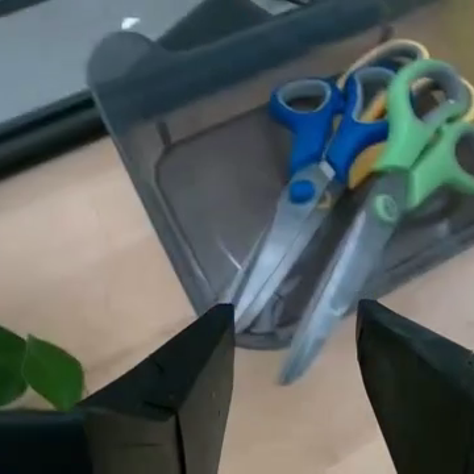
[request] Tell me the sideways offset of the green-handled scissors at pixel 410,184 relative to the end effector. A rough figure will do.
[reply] Right 5 cm.
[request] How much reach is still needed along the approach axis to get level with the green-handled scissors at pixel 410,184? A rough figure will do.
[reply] 7 cm.
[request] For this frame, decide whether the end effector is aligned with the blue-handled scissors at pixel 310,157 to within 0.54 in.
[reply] No.
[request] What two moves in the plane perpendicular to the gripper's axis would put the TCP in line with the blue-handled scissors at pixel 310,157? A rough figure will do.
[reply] Right 1 cm, up 3 cm.
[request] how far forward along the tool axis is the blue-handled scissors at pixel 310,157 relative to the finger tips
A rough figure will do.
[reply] 8 cm.
